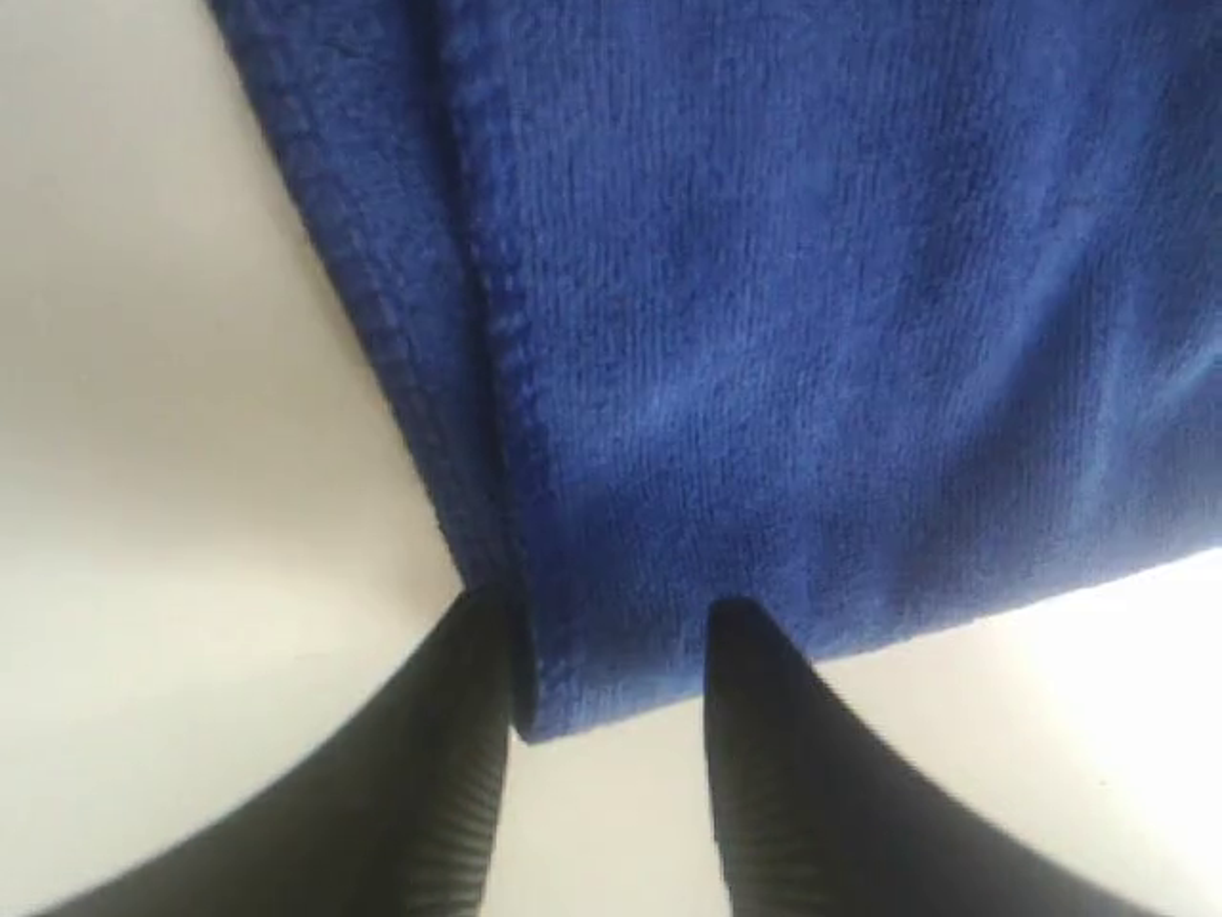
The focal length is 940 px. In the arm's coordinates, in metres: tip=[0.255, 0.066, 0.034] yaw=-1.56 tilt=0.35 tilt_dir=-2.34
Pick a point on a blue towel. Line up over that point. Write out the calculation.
Blue towel: pixel (812, 306)
Going straight down, the gripper lands at: (578, 594)
Offset right in the image ≈ 0.033 m
Offset up in the image ≈ 0.037 m
Image right, in the arm's axes = (cos(yaw), sin(yaw)) = (cos(-1.56), sin(-1.56)) = (0.011, -1.000)
Image up, in the arm's axes = (-sin(yaw), cos(yaw)) = (1.000, 0.011)
Move = offset right · image right + offset up · image up = 0.033 · (0.011, -1.000) + 0.037 · (1.000, 0.011) = (0.037, -0.033) m
Target = tip + move = (0.255, 0.066) + (0.037, -0.033) = (0.292, 0.033) m
Length of the move = √(0.037² + (-0.033)²) = 0.050 m
Already lined up (within 0.02 m)? 0.050 ≥ 0.02, so no
